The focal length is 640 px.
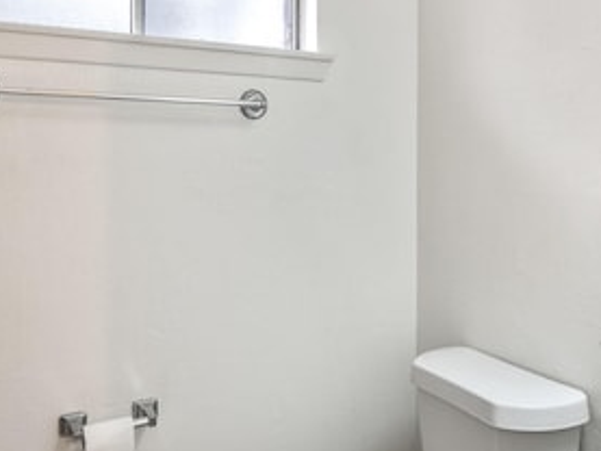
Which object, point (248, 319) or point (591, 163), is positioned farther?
point (248, 319)

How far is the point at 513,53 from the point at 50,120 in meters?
1.10

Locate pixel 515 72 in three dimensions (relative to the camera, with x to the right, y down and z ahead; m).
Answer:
(0.54, -0.38, 1.50)

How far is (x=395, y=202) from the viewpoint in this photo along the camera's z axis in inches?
73.7

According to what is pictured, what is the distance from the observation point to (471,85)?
1646 millimetres

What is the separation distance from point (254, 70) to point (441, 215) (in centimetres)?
67

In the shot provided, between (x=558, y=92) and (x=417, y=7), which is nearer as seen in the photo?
(x=558, y=92)

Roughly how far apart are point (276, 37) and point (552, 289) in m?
0.99

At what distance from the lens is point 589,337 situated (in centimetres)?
135

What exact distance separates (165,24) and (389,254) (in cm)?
89

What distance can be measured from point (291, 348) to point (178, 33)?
34.7 inches

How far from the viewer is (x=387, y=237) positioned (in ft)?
6.14

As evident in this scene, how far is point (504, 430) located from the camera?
53.3 inches

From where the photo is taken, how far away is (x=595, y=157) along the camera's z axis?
1300mm

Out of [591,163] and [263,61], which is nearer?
[591,163]

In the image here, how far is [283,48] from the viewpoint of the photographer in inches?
65.7

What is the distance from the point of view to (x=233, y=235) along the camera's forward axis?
167 centimetres

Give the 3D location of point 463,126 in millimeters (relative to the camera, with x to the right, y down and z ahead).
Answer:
(451, -274, 1690)

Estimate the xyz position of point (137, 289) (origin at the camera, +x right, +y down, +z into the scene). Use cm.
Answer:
(-37, 14, 159)

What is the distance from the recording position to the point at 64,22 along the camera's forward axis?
152 centimetres

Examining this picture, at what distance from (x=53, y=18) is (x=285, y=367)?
1050 mm
